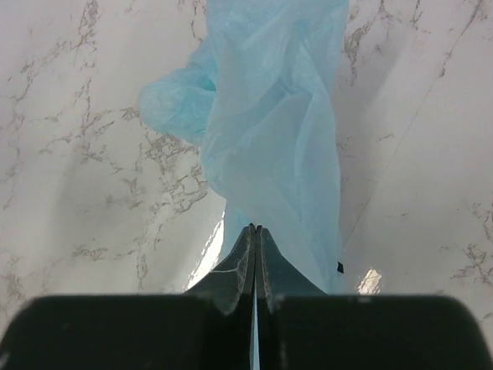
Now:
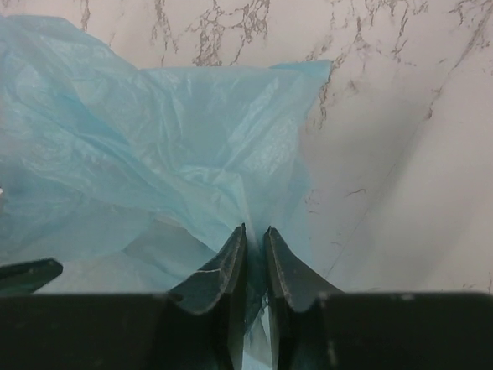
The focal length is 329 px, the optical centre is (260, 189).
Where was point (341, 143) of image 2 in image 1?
[371, 97]
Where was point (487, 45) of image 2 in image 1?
[485, 18]
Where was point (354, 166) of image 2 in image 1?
[383, 116]
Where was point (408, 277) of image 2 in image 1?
[431, 202]
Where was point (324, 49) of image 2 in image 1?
[351, 17]
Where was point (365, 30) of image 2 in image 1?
[387, 2]
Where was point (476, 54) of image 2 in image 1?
[477, 24]
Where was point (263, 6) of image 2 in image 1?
out of view
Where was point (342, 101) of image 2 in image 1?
[370, 63]
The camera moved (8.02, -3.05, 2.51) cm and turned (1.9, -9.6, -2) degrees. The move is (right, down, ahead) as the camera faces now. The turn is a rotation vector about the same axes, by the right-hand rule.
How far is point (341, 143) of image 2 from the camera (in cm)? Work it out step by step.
Match in image 1: (371, 97)
Lens distortion: small
Corrected for the turn = (371, 97) rotated by (-1.9, 9.6, 2) degrees = (439, 107)
Parallax in x = 439 - 341 = 98 px
Pixels from centre = 439 - 260 = 179 px
Depth = (focal length * move right - pixels from centre * move ahead) / parallax = (329 * 8.02 - 179 * 2.51) / 98 = (2638.58 - 449.29) / 98 = 2189.29 / 98 = 22.3 cm
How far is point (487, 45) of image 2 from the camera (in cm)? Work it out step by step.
Match in image 1: (485, 18)
Lens distortion: small
Corrected for the turn = (485, 18) rotated by (-1.9, 9.6, 2) degrees = (579, 18)
Parallax in x = 579 - 487 = 92 px
Pixels from centre = 579 - 260 = 319 px
Depth = (focal length * move right - pixels from centre * move ahead) / parallax = (329 * 8.02 - 319 * 2.51) / 92 = (2638.58 - 800.69) / 92 = 1837.89 / 92 = 20.0 cm
